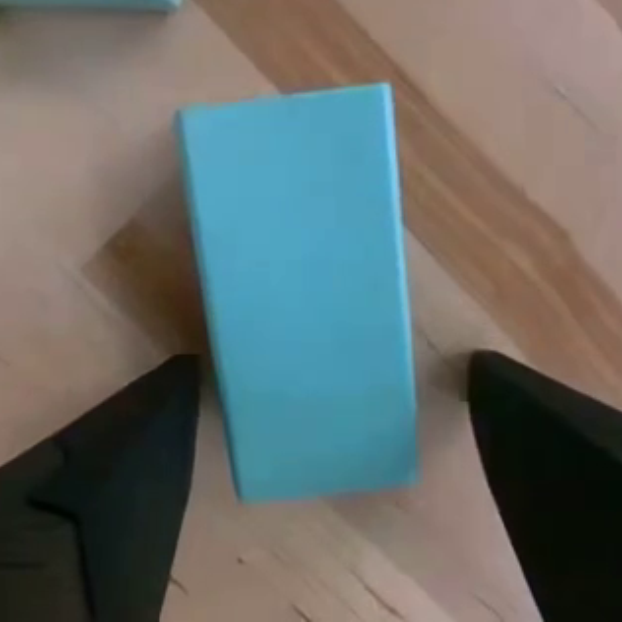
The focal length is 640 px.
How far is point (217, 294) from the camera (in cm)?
9.2
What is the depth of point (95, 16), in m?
0.097
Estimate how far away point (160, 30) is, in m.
0.097
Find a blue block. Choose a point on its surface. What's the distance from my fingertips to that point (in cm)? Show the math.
Where the fingertips would meet: pixel (344, 378), depth ≈ 10.9 cm
Blue block: pixel (300, 290), depth ≈ 9.1 cm
Forward = object depth − fingertip depth = 9.1 − 10.9 = -1.8 cm
Right of the fingertips ≈ -0.8 cm
Down from the fingertips ≈ -1.6 cm
Distance = √(forward² + right² + down²) = √((-1.8)² + (-0.8)² + (-1.6)²) = 2.5 cm
